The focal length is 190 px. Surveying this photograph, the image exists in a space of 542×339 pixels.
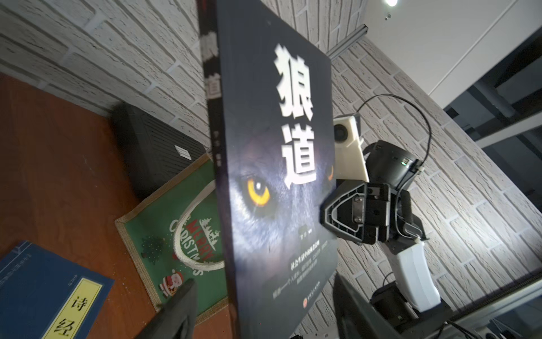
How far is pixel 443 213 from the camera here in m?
0.672

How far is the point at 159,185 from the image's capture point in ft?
1.522

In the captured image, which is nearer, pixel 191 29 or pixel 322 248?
pixel 322 248

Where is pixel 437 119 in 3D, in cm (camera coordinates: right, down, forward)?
(65.3, -19.4, 72.5)

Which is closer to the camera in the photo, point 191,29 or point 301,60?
point 301,60

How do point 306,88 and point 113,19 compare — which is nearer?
point 306,88

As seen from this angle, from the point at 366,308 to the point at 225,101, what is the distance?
0.101 meters

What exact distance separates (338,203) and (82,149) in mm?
526

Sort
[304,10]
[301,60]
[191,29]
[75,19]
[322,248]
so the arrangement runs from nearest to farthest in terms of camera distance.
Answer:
[301,60], [322,248], [75,19], [191,29], [304,10]

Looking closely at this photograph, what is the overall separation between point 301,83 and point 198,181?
279mm

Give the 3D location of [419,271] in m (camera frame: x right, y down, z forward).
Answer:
(0.294, 0.178, 0.366)

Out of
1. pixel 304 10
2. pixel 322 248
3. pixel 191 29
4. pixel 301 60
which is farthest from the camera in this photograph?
pixel 304 10

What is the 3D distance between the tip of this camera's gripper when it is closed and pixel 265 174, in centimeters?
5.6

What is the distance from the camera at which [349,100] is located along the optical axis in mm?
835

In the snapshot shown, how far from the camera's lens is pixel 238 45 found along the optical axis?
0.098 metres

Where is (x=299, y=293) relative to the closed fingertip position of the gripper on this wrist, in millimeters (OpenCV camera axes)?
(27, 46, 68)

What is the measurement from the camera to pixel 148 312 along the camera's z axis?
1.126 ft

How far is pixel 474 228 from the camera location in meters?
0.643

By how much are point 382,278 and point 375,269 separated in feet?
0.111

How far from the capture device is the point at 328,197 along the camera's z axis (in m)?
0.209

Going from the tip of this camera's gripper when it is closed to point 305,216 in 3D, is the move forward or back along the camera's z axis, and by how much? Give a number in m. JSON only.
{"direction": "forward", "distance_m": 0.072}

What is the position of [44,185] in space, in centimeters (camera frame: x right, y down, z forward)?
(-37.2, 1.8, 31.6)

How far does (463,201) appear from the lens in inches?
26.05

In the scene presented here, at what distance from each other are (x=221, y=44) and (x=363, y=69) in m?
0.944

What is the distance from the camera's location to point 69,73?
421mm

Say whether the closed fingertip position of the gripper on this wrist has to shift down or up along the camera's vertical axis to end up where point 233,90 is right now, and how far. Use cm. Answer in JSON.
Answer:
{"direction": "up", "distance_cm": 9.0}

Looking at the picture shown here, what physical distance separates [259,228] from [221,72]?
0.278ft
